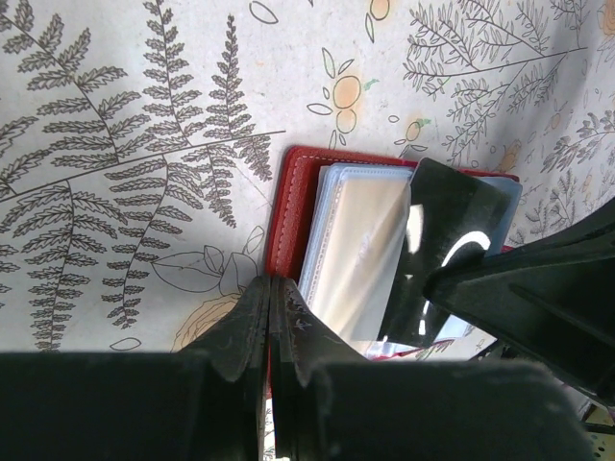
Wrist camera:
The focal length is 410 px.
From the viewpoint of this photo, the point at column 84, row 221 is 10 cm away.
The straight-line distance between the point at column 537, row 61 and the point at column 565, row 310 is 12 cm.
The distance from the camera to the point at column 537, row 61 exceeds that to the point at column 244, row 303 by 11 cm.
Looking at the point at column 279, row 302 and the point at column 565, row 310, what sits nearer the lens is the point at column 279, row 302.
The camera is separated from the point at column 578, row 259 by 18 cm.
